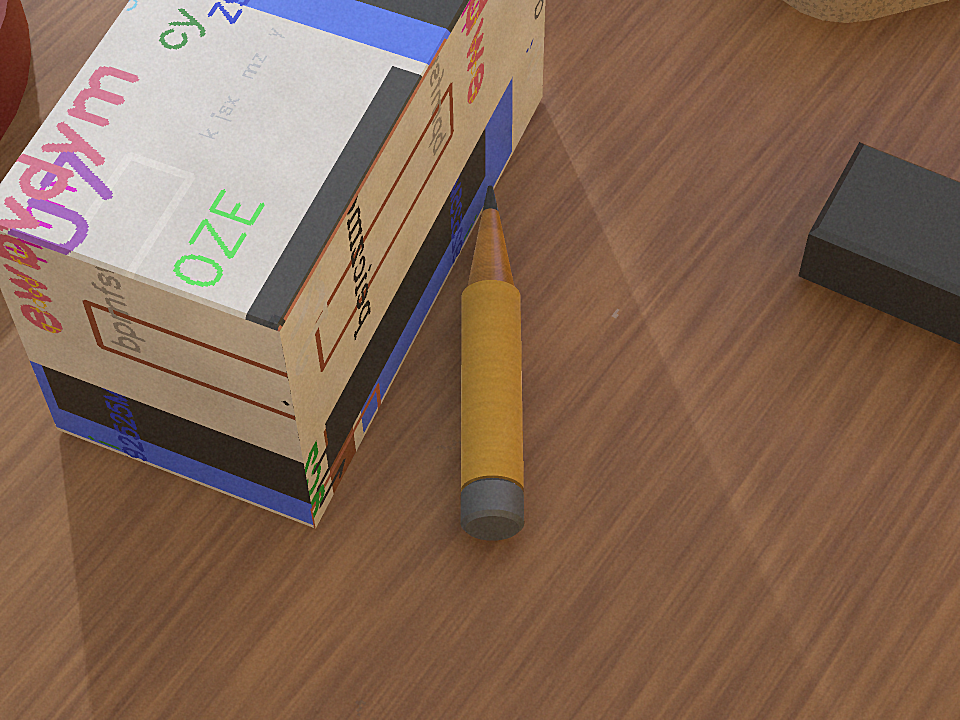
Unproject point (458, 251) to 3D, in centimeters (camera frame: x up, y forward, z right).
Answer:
(2.5, 42.0, -0.5)

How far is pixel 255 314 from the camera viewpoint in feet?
1.056

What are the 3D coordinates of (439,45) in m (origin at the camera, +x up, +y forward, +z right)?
(0.061, 0.355, -0.008)

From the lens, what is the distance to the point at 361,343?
1.217 feet

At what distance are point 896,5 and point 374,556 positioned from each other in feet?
0.644

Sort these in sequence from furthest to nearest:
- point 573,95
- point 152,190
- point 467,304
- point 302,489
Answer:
point 573,95, point 467,304, point 302,489, point 152,190

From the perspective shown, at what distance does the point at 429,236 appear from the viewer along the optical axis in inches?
15.45

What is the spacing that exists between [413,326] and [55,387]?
0.257 feet

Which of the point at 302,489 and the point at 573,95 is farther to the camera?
the point at 573,95

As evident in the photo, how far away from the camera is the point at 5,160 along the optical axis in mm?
439

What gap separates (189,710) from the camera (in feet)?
1.195

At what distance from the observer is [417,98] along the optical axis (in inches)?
13.84

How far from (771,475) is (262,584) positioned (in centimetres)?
11.0

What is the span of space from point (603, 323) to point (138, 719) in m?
0.133

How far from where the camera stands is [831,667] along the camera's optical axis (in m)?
0.368

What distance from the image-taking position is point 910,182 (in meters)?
0.409

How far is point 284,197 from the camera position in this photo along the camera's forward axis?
336 mm

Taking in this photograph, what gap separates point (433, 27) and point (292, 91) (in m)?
0.031

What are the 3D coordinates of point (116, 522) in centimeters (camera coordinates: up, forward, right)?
(-3.4, 38.7, -7.7)

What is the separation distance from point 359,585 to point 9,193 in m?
0.107

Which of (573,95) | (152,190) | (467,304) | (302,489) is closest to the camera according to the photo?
(152,190)

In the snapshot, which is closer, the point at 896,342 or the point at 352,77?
the point at 352,77

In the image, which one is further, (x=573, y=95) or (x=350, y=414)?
(x=573, y=95)
